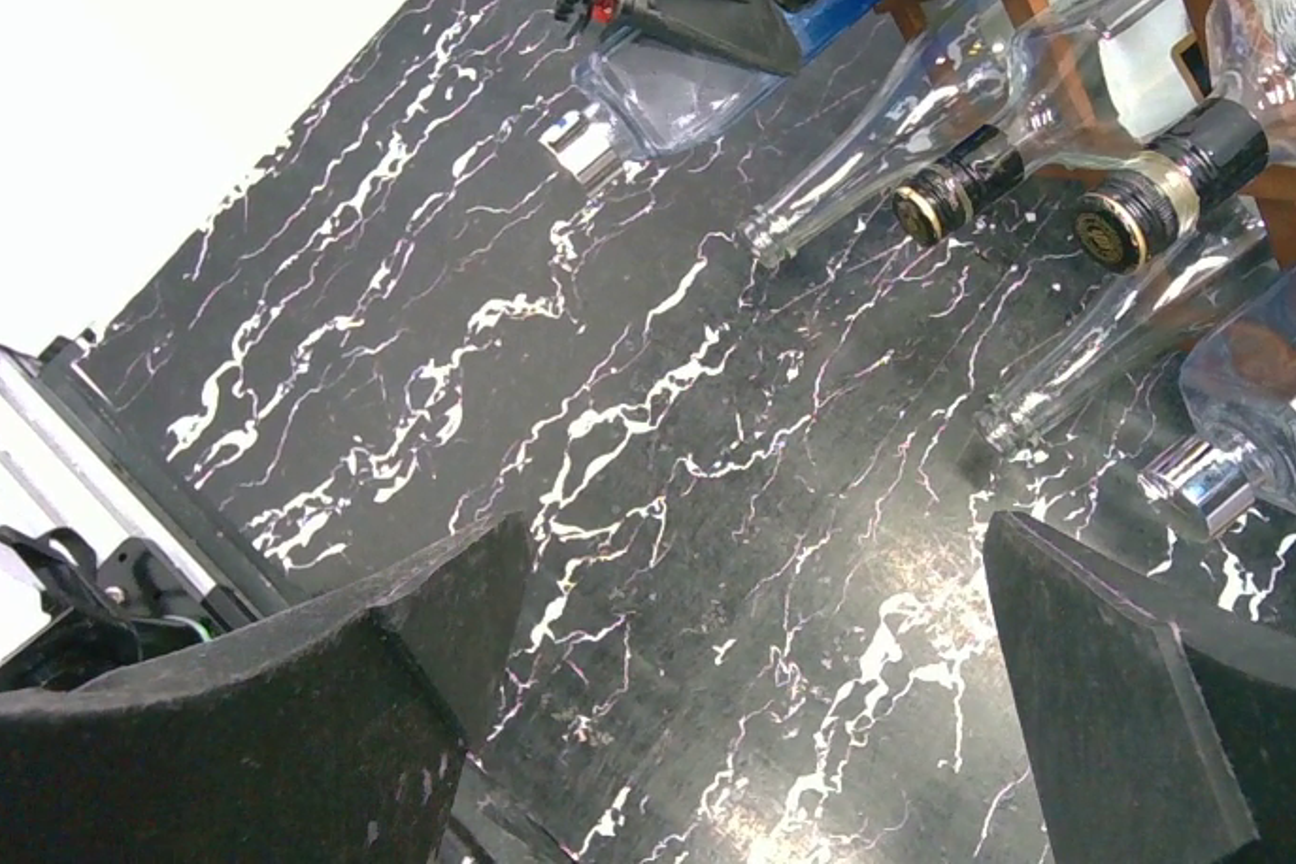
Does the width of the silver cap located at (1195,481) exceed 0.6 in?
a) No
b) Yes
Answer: b
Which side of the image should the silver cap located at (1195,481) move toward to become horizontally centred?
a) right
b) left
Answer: b
